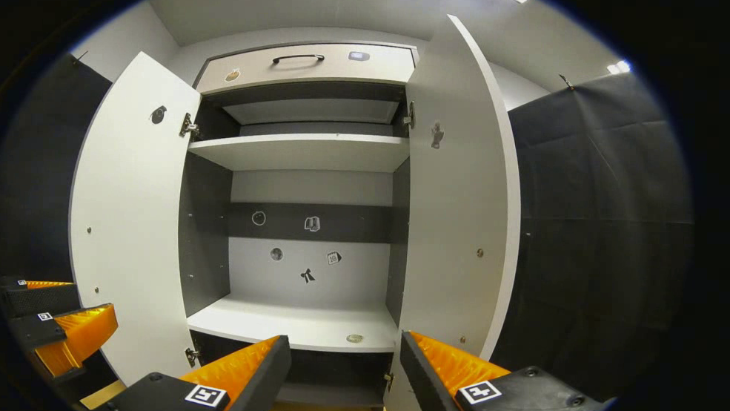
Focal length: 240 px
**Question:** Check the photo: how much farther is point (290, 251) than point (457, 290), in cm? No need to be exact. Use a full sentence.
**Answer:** Measured from the camera, point (290, 251) sits behind point (457, 290) by 46 centimeters.

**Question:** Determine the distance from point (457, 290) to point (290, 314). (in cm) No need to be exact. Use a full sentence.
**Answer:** Measured point to point, point (457, 290) and point (290, 314) are 48 centimeters apart.

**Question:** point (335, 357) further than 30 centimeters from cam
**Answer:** yes

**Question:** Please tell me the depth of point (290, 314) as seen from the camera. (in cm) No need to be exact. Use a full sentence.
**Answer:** Point (290, 314) appears at a camera distance of 53 centimeters.

